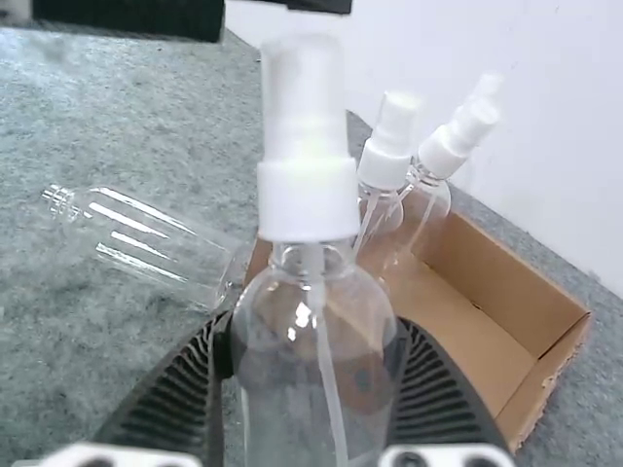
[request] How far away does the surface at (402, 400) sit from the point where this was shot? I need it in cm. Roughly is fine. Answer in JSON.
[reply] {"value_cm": 10}
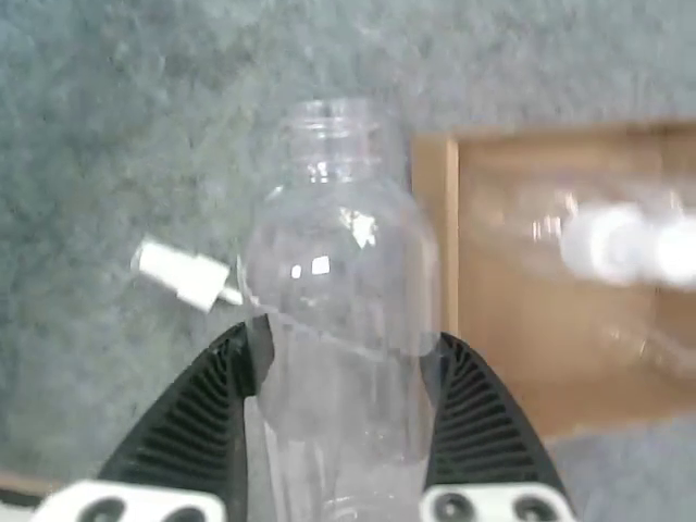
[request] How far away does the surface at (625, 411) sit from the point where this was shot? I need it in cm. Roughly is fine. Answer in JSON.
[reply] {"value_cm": 28}
